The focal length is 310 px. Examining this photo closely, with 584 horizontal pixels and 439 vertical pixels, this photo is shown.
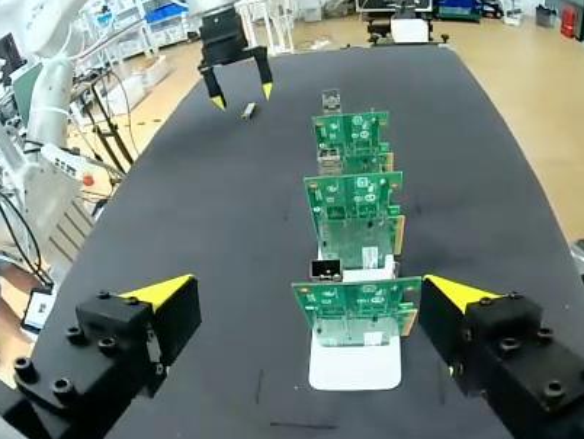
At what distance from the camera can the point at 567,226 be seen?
3.193ft

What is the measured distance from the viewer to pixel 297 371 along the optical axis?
0.841ft

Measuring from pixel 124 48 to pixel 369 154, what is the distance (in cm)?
522.3

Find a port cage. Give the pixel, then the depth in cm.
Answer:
[329, 268], 14.9 cm

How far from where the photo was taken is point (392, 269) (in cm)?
27.7

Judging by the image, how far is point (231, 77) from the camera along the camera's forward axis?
27.64 inches

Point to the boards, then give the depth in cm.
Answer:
(353, 202), 21.4 cm

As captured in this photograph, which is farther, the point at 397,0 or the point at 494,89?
the point at 397,0

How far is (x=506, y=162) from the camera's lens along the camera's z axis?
0.350m

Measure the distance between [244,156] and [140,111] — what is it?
8.961ft

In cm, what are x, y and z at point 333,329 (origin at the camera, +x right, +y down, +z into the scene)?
(2.7, 7.8, 20.6)

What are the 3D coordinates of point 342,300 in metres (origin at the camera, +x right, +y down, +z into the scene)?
(0.027, 0.045, 0.164)

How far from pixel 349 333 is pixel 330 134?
6.46 inches

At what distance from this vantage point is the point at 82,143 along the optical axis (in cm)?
249.2

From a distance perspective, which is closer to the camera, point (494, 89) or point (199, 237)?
point (199, 237)

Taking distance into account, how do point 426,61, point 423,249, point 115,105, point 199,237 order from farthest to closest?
1. point 115,105
2. point 426,61
3. point 199,237
4. point 423,249

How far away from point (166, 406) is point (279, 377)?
4.82 inches

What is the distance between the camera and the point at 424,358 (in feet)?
0.774

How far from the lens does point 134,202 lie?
0.464m
